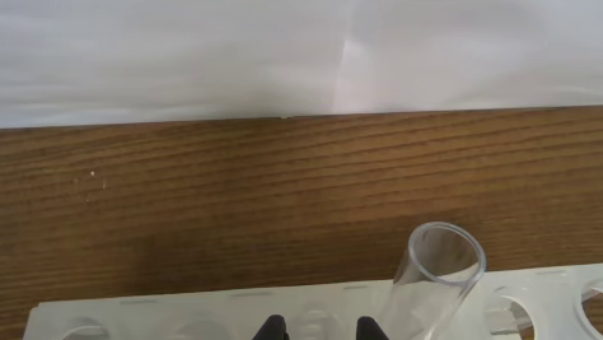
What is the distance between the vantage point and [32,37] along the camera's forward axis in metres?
0.218

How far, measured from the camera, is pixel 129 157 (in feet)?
0.840

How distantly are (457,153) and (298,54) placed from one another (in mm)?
121

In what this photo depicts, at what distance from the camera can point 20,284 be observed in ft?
0.686

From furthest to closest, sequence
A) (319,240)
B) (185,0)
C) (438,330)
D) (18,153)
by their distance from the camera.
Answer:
(18,153) → (319,240) → (185,0) → (438,330)

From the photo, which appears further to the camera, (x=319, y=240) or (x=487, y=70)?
(x=487, y=70)

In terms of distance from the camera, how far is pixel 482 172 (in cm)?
25.9

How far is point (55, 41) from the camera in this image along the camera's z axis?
8.70 inches

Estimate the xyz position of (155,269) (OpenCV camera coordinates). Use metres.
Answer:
(-0.076, 0.052, 0.216)

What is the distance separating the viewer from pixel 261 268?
0.217 meters

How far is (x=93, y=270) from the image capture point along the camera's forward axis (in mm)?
214

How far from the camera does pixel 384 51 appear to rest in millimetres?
242

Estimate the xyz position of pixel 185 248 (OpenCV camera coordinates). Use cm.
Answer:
(-6.2, 4.3, 22.3)

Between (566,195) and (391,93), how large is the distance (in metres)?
0.129

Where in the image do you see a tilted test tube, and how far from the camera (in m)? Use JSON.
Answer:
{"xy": [436, 287], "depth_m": 0.110}

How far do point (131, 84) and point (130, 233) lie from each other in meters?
0.087

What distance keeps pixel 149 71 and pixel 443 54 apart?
17.3cm

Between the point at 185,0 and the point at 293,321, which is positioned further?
the point at 185,0
